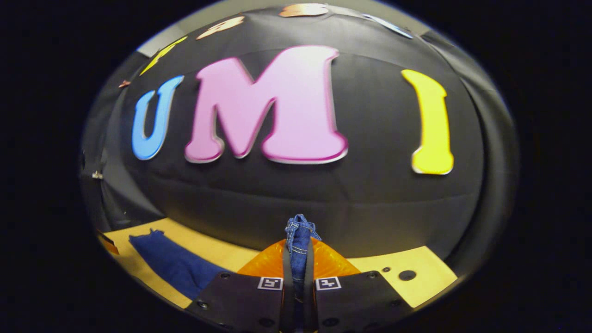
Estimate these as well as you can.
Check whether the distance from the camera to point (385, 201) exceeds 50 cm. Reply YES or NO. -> NO
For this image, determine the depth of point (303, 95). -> 26.8 cm
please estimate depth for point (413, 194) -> 30.3 cm
